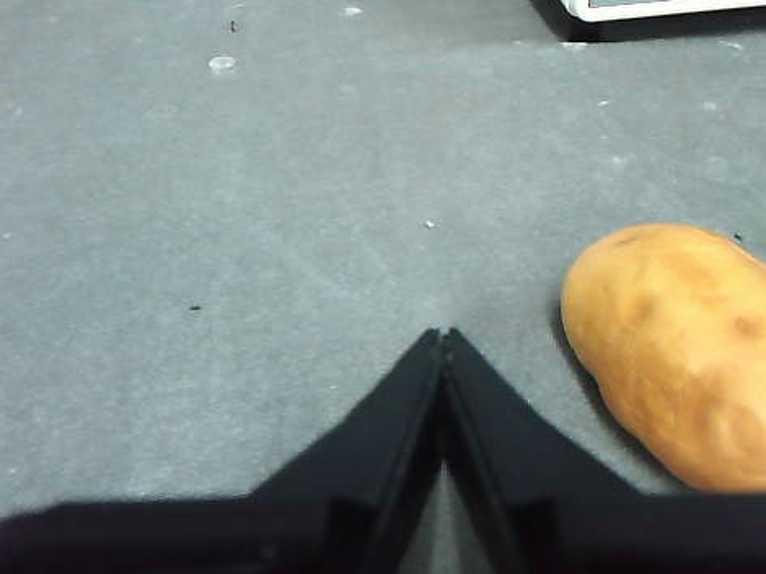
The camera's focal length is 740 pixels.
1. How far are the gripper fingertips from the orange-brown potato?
approximately 10.0cm
